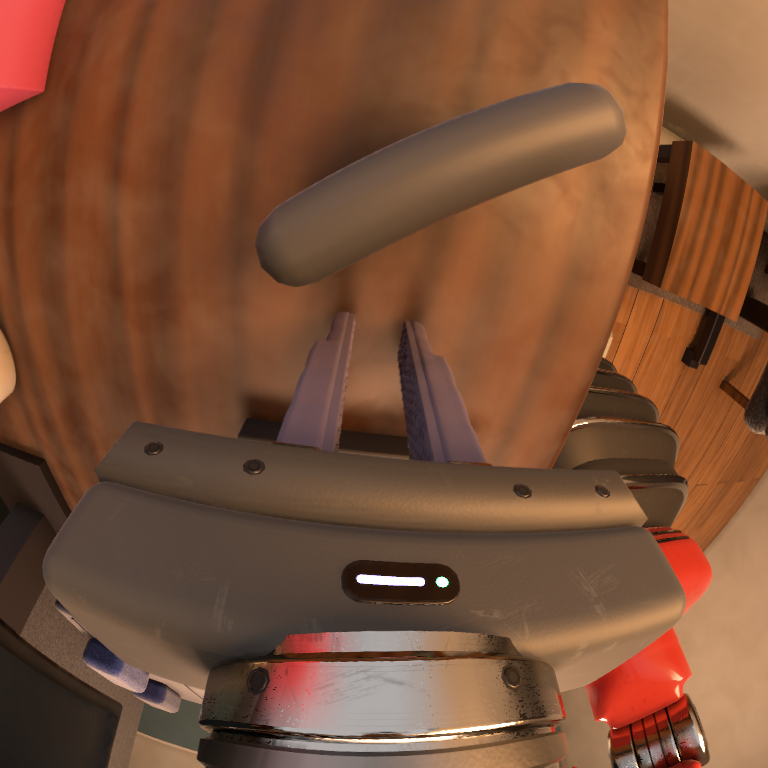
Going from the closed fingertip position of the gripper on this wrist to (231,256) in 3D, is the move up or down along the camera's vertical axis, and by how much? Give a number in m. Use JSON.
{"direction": "up", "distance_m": 0.044}

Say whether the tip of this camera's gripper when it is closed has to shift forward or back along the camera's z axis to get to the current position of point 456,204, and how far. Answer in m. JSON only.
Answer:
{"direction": "back", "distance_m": 0.107}

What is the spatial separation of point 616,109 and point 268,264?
0.409 ft

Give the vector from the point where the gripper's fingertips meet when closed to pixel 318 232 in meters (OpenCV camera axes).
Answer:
(-0.015, -0.016, -0.108)

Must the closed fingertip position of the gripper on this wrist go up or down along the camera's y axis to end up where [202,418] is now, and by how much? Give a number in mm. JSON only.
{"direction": "down", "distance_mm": 51}

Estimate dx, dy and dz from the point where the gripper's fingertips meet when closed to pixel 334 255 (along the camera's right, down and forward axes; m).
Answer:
(-0.011, -0.011, -0.102)

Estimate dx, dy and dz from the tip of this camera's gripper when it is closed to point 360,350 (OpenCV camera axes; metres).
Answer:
(-0.010, 0.007, 0.008)

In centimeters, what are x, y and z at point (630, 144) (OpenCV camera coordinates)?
(14.6, -14.2, 15.0)

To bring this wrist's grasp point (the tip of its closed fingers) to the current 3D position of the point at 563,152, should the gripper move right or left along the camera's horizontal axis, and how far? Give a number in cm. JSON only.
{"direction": "right", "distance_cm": 5.9}

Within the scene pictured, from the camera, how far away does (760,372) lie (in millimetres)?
1108

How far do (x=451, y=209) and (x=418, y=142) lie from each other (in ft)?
0.075

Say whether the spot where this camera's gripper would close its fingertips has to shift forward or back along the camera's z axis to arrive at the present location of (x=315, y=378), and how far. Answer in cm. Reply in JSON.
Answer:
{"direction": "back", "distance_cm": 7.8}

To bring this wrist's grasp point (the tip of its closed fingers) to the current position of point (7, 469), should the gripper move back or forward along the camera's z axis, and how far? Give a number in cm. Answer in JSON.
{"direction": "forward", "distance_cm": 5.3}

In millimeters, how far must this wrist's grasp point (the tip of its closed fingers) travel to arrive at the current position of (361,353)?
16

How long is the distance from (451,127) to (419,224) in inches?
1.27

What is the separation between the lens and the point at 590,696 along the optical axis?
1.035 feet

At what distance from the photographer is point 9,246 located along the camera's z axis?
0.161 m

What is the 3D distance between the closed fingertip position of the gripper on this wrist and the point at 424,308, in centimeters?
3.1

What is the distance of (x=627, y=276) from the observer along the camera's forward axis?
192 millimetres

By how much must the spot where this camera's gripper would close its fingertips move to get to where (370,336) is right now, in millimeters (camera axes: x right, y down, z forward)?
(-4, 0, 4)
